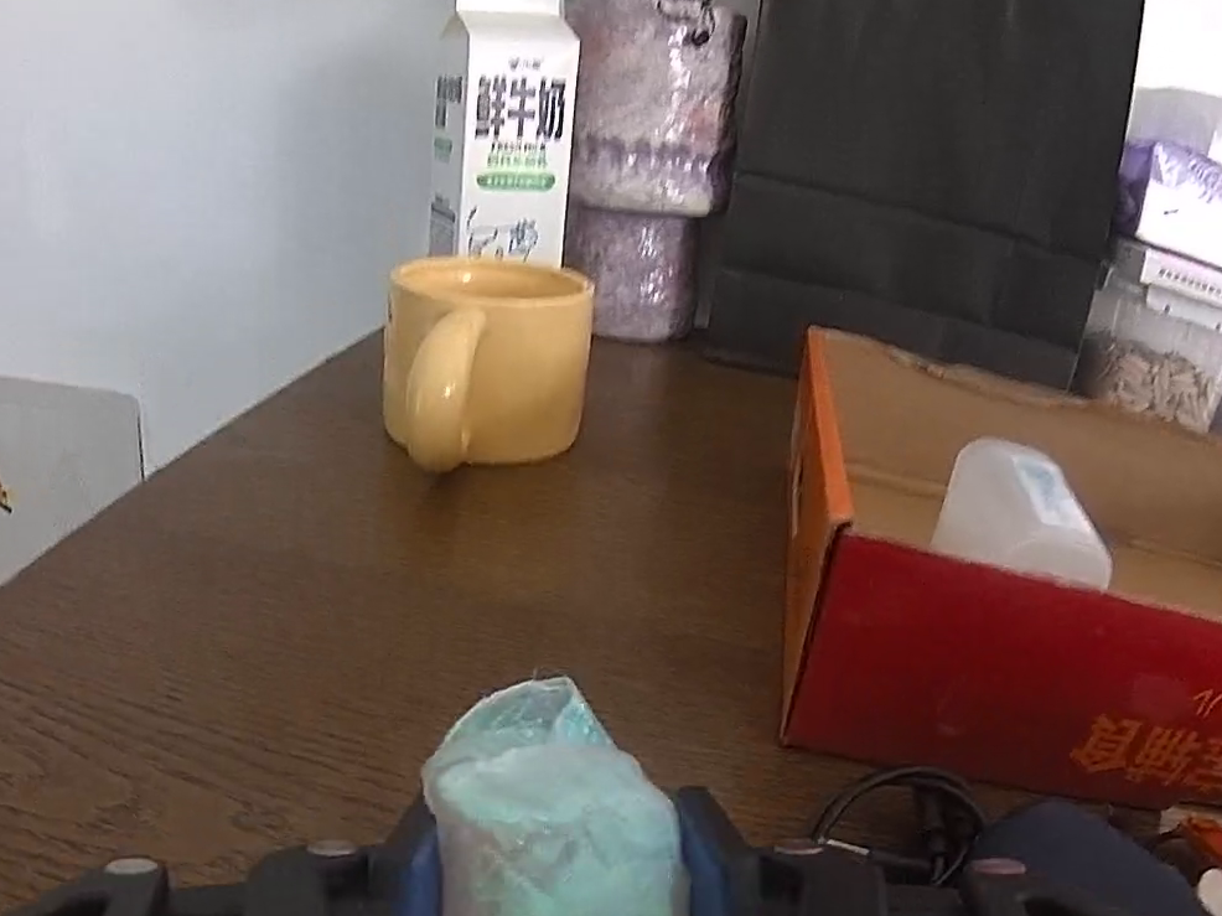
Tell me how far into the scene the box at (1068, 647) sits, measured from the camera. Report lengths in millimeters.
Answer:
~220 millimeters
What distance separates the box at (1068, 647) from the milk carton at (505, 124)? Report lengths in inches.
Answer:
~17.7 inches
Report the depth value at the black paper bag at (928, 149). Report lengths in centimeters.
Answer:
~51.5 centimeters
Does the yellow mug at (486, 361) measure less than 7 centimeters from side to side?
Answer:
no
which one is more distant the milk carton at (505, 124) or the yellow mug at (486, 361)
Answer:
the milk carton
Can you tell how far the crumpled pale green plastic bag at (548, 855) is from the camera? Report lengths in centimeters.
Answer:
~11.9 centimeters
